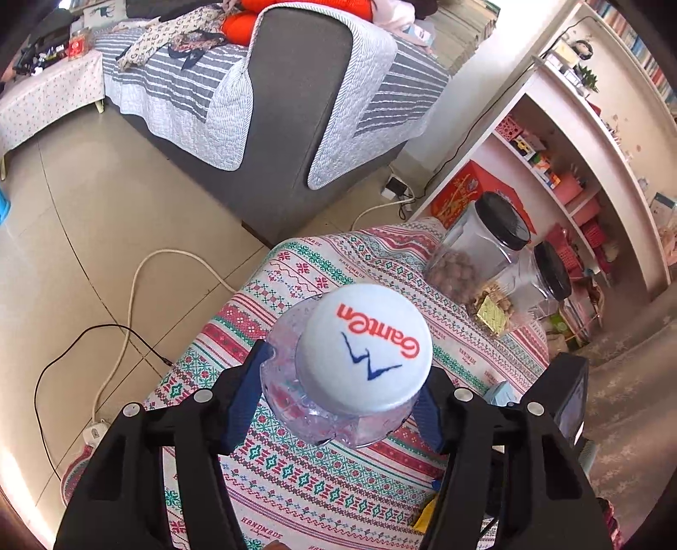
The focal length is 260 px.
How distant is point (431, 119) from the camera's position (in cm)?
86.9

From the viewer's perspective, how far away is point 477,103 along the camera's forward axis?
73.2 centimetres

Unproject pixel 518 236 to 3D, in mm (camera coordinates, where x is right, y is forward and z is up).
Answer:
(229, 261, 54)

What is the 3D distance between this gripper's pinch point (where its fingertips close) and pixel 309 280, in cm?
17.2

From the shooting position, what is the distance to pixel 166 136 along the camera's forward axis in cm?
47.4

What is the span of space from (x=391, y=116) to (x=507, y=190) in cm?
64.8

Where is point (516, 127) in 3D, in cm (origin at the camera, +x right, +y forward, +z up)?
(65.5, 63.8, 54.5)

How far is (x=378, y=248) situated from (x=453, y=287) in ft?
0.437

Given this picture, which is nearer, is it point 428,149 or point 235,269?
point 235,269

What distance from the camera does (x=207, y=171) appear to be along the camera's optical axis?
536 mm

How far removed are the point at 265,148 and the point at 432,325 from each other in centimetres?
39.1

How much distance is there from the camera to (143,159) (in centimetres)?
58.6

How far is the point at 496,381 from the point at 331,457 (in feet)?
0.978

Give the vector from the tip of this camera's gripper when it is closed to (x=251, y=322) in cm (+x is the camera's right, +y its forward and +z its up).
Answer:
(-8.0, 11.5, -0.7)

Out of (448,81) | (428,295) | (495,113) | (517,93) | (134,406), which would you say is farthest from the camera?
(448,81)

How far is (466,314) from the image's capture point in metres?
0.375

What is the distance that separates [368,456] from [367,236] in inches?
12.43

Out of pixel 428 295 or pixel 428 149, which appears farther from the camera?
pixel 428 149

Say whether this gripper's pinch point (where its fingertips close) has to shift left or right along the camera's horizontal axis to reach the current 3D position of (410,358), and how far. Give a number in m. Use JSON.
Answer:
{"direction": "right", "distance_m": 0.026}

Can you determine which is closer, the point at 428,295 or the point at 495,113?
the point at 428,295

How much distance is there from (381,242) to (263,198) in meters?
0.247

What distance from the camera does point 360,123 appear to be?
0.392m

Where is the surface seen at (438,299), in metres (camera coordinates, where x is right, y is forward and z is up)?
(0.158, 0.369, -0.030)

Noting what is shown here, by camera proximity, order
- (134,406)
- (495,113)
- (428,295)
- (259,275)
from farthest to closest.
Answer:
(495,113) > (428,295) > (259,275) > (134,406)

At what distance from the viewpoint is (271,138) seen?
15.00 inches

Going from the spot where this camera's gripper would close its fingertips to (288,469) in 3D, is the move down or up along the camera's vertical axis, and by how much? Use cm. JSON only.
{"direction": "down", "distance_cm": 13.6}

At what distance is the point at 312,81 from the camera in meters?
0.279
